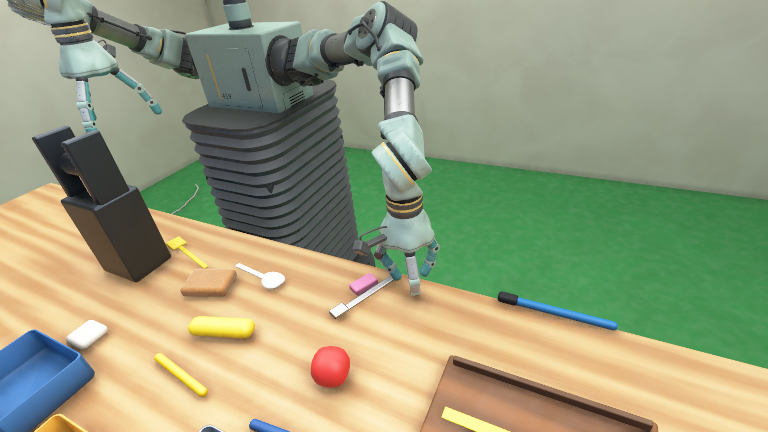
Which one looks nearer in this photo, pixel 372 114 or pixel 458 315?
pixel 458 315

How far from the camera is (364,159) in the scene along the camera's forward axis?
2996mm

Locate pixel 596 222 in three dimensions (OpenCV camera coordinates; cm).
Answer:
(114.0, 3.5, 210.7)

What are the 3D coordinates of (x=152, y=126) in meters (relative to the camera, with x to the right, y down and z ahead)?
(-1.686, -0.652, 2.859)

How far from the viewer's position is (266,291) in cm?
74.6

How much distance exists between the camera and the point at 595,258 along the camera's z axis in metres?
1.876

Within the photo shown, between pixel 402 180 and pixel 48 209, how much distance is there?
109.6 centimetres

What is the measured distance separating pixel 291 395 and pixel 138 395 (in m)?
0.233

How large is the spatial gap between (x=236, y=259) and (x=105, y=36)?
689mm

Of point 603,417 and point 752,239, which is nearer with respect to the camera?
point 603,417

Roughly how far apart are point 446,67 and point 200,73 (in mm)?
1759

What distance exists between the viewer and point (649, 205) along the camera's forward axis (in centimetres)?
219.5

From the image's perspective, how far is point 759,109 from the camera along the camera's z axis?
195.6 centimetres

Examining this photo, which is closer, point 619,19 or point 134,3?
point 619,19

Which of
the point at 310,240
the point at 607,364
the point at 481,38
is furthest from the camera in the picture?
the point at 481,38

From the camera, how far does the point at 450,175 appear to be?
2.674 m

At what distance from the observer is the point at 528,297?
5.603 feet

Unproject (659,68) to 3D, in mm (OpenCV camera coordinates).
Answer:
(1433, -767, 2042)

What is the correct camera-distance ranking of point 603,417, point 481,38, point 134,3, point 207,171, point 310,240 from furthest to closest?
point 134,3 > point 481,38 > point 310,240 > point 207,171 > point 603,417

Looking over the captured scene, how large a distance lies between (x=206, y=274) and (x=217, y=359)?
0.657ft

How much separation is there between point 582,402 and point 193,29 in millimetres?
3474

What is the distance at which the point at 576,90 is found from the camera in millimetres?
2265

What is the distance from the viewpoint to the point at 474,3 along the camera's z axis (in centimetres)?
225.3
